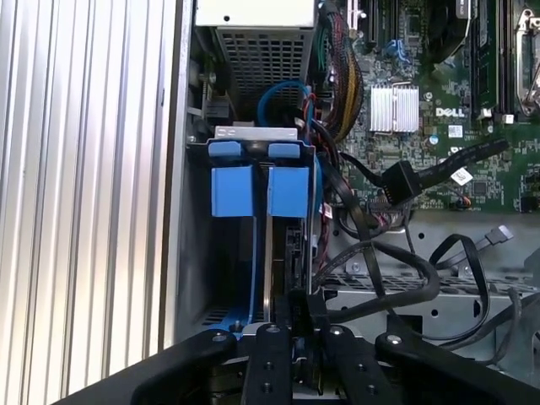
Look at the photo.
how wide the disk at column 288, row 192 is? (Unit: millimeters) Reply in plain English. Width-wise, the disk at column 288, row 192 comes in at 19 millimeters.
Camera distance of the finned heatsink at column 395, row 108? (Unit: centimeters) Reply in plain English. The estimated depth of the finned heatsink at column 395, row 108 from the camera is 30 centimeters.
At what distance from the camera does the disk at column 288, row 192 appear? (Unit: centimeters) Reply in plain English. The distance between the lens and the disk at column 288, row 192 is 17 centimeters.
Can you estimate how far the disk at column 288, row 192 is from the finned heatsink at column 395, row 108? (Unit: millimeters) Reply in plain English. The estimated distance from the disk at column 288, row 192 to the finned heatsink at column 395, row 108 is 185 millimeters.
